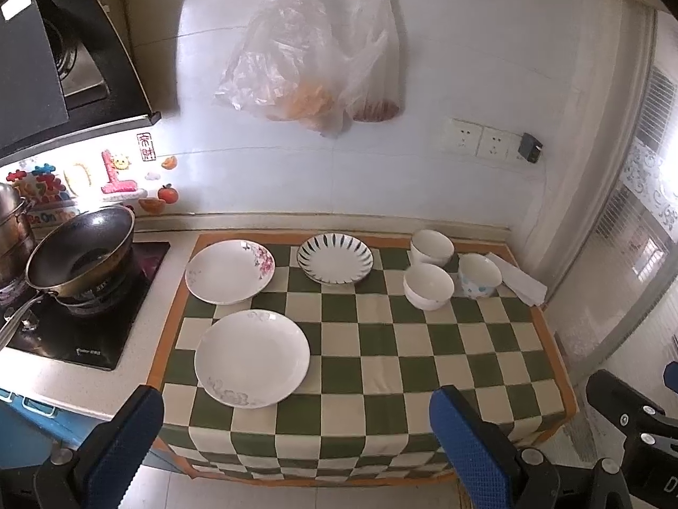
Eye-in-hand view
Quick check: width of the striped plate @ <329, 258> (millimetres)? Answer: 182 mm.
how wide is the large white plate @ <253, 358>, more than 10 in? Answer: No.
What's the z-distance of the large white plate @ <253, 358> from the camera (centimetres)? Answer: 60.4 cm.
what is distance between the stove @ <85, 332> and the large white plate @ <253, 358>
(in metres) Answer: 0.408 m.
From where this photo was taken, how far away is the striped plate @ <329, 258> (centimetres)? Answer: 79.1 cm.
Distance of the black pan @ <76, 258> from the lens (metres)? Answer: 0.708 m.
